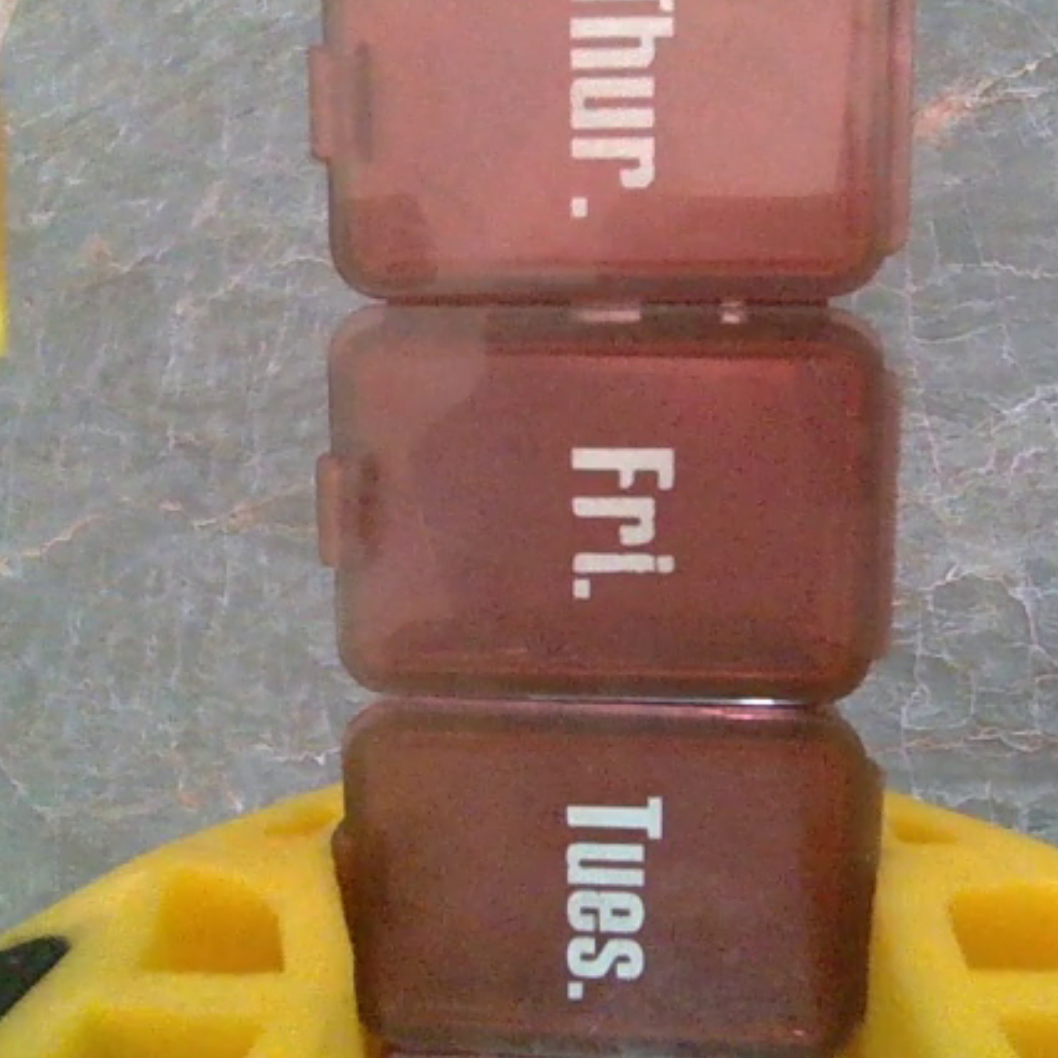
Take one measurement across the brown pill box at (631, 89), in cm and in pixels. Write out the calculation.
Real size ≈ 4.0 cm
Edges: (312, 89), (909, 89)
Size in the image = 909 - 312 = 597 px
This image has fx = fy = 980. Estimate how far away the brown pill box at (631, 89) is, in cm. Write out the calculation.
Depth = focal length × real size / size in the image = 980 × 4.0 / 597 = 6.6 cm
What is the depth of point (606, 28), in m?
0.064
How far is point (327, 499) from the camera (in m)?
0.070
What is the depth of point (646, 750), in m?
0.070
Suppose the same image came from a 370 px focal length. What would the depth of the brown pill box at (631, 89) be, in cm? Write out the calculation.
Depth = focal length × real size / size in the image = 370 × 4.0 / 597 = 2.5 cm
